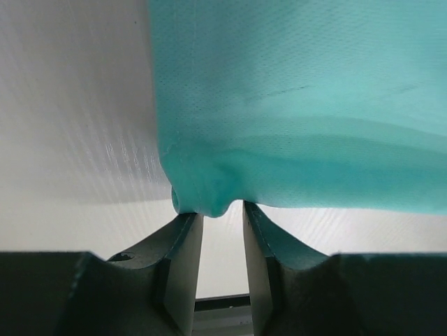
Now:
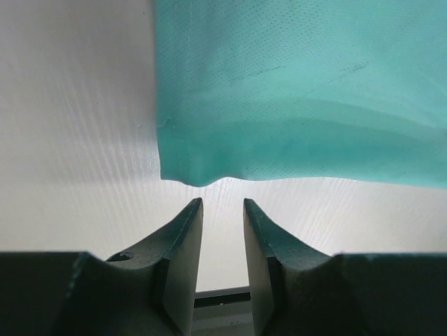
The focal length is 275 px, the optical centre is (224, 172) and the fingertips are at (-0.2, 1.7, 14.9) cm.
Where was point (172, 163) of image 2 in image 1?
[178, 187]
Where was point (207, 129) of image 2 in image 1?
[218, 152]
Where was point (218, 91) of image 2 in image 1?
[230, 111]
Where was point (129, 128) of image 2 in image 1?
[127, 151]
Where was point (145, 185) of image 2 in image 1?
[148, 205]
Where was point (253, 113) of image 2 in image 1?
[272, 134]
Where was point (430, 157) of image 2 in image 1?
out of view
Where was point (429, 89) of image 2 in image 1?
out of view
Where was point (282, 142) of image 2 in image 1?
[304, 164]
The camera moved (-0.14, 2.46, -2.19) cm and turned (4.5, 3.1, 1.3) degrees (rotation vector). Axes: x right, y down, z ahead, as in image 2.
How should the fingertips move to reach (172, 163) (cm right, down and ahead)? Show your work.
Match in image 1: (178, 187)
Lens distortion: small
With the camera's turn undone = (178, 187) rotated by (-4.5, -3.1, -1.3) degrees = (163, 210)
Shift in y = 210 - 163 = 47 px
Pixels from centre = 210 - 172 = 38 px
Depth = (focal length × move down - pixels from centre × move ahead) / shift = (275 × 2.46 - 38 × (-2.19)) / 47 = (676.5 - (-83.22)) / 47 = 759.72 / 47 = 16.2 cm
Right of the camera = (x - centre x) × depth / focal length = (172 - 224) × 16.2 / 275 = -3.1 cm
Down from the camera = (y - centre y) × depth / focal length = (163 - 172) × 16.2 / 275 = -0.5 cm
From the fingertips = (right, down, depth) - fingertips = (-3.1, -0.5, 16.2) - (-0.2, 1.7, 14.9) = (-2.9, -2.2, 1.3) cm
Between the fingers? no
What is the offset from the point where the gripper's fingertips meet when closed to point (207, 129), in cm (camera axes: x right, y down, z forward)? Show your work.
Match in image 1: (218, 152)
Lens distortion: small
With the camera's turn undone = (218, 152) rotated by (-4.5, -3.1, -1.3) degrees = (203, 174)
Shift in y = 174 - 129 = 45 px
Pixels from centre = 174 - 172 = 2 px
Depth = (focal length × move down - pixels from centre × move ahead) / shift = (275 × 2.46 - 2 × (-2.19)) / 45 = (676.5 - (-4.38)) / 45 = 680.88 / 45 = 15.1 cm
Right of the camera = (x - centre x) × depth / focal length = (207 - 224) × 15.1 / 275 = -0.9 cm
Down from the camera = (y - centre y) × depth / focal length = (129 - 172) × 15.1 / 275 = -2.4 cm
From the fingertips = (right, down, depth) - fingertips = (-0.9, -2.4, 15.1) - (-0.2, 1.7, 14.9) = (-0.7, -4.1, 0.2) cm
Between the fingers? no
